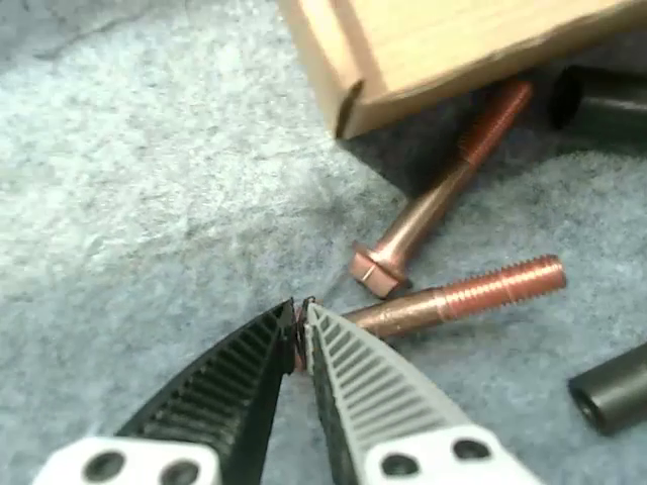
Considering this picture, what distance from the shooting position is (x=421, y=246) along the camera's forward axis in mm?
136

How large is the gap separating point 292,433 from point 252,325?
45 millimetres

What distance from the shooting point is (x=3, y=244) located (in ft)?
0.440

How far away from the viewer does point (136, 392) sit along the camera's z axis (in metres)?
0.137

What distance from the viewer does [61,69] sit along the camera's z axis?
0.431 feet

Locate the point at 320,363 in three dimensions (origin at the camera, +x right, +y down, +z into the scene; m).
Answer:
(-0.001, 0.029, 0.108)

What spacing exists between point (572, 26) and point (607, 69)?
6.2cm

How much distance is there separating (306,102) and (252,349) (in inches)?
2.82

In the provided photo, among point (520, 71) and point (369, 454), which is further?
point (520, 71)

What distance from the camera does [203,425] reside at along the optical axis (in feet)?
0.276

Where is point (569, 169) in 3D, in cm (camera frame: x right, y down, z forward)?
(7.2, -2.2, 13.5)

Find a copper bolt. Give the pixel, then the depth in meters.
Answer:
(455, 293), 0.119 meters

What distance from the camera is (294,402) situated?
0.138m

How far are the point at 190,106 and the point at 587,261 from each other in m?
0.126

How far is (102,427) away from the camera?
13.8 cm

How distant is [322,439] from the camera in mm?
139
